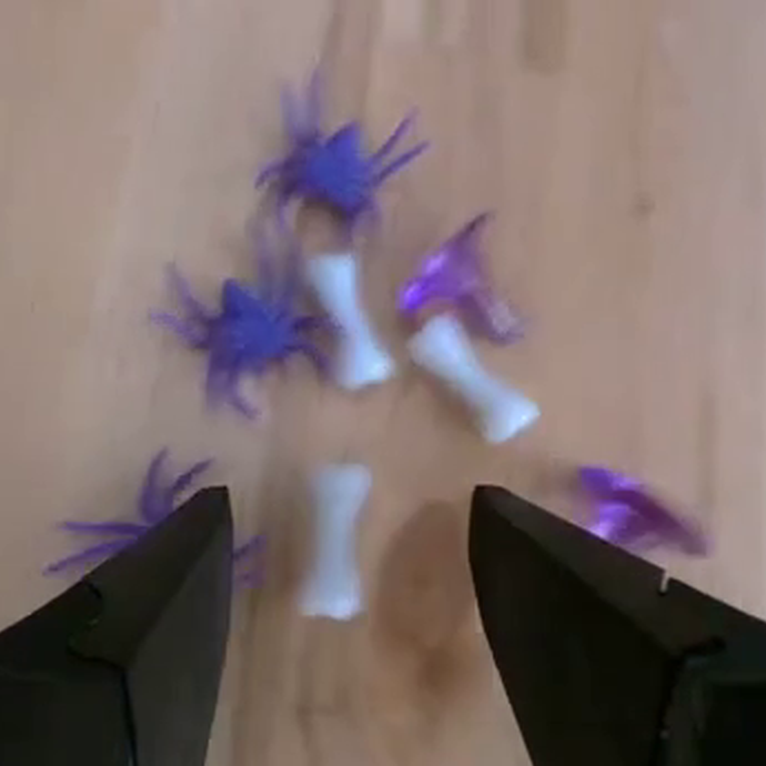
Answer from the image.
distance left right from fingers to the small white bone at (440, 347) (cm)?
1.6 centimetres right
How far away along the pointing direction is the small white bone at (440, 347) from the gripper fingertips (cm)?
2.9 centimetres
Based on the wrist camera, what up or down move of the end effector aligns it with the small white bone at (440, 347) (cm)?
1.8 centimetres up
